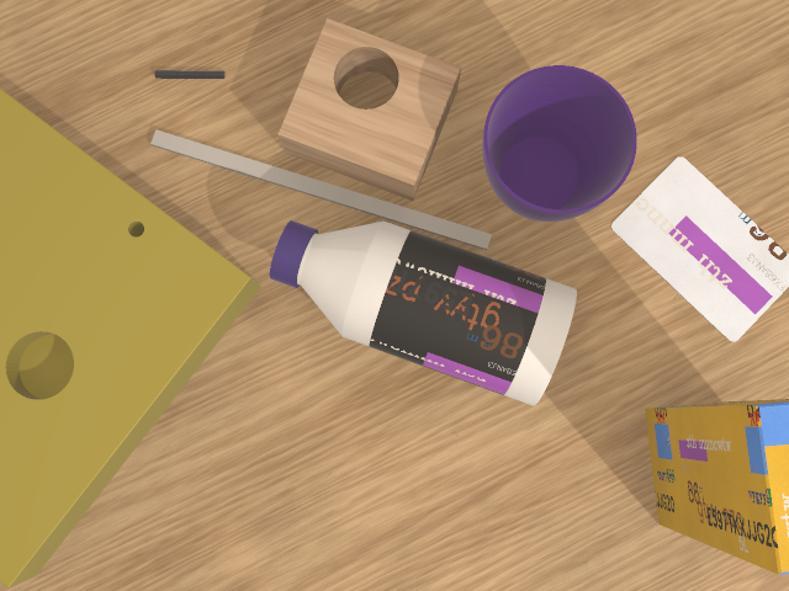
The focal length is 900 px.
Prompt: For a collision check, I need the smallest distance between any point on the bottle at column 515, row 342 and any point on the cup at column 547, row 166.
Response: 24 mm

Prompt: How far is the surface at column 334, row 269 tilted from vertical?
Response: 58 deg

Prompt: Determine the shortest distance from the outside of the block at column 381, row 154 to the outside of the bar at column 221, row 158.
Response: 5 mm

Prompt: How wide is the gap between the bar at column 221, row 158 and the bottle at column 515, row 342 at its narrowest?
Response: 16 mm

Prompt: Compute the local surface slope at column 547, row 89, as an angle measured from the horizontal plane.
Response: 83 deg

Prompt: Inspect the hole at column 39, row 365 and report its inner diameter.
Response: 32 mm

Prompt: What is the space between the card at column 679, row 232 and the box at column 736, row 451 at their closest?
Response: 31 mm

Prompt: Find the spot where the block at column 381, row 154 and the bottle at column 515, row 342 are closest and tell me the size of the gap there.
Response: 21 mm

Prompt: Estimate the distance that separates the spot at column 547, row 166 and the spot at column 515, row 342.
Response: 113 mm

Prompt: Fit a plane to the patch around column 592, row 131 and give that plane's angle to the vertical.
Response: 14 deg

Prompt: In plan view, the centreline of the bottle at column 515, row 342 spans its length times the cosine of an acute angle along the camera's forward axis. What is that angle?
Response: 67 deg

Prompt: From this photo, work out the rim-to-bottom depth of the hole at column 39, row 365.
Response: 15 mm

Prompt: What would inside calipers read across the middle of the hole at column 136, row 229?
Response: 8 mm

